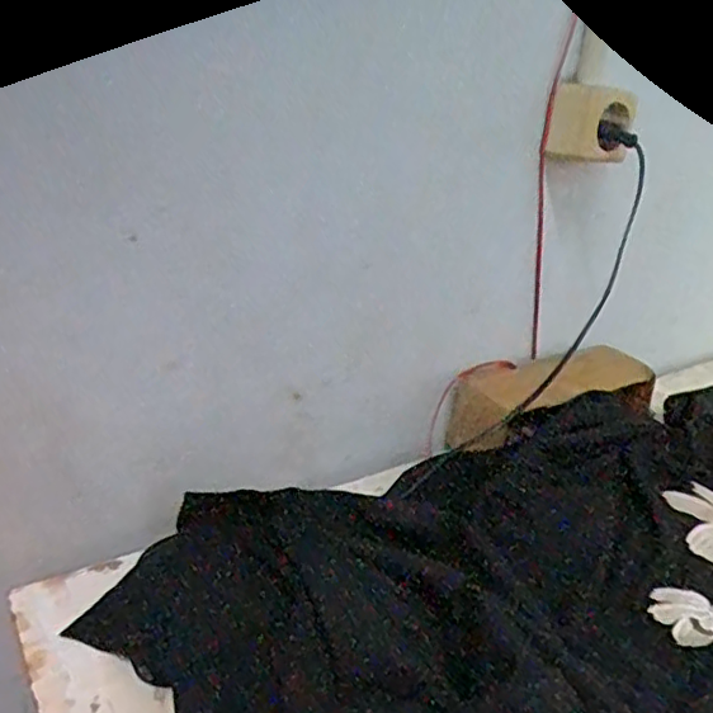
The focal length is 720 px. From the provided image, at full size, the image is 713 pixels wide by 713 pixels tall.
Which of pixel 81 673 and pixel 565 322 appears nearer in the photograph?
pixel 81 673

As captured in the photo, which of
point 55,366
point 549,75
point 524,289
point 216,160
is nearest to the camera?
point 216,160

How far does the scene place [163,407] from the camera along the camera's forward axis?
0.520 metres

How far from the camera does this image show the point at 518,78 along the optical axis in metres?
0.569

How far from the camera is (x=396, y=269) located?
574 millimetres

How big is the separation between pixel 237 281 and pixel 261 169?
0.245 feet

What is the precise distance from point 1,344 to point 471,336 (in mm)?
401

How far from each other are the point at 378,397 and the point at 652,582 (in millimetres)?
259

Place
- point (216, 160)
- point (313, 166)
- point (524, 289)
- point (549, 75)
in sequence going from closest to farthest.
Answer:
point (216, 160), point (313, 166), point (549, 75), point (524, 289)

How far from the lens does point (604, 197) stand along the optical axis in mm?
657

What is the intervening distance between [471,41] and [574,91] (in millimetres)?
99

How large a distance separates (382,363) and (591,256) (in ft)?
0.771

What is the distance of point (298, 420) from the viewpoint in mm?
587

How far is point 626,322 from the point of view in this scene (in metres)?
0.781

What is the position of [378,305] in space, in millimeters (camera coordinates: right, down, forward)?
(18, -41, 577)

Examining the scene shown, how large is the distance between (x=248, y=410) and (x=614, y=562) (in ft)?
0.932

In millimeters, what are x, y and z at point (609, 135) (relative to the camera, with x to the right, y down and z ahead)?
(206, -180, 587)

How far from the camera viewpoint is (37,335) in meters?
0.379

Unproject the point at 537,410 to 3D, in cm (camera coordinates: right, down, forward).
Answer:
(14.4, 4.3, 57.5)

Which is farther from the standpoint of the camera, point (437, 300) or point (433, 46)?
point (437, 300)

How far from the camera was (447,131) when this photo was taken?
0.554m

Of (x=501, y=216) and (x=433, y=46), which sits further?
(x=501, y=216)

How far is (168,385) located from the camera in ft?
1.664
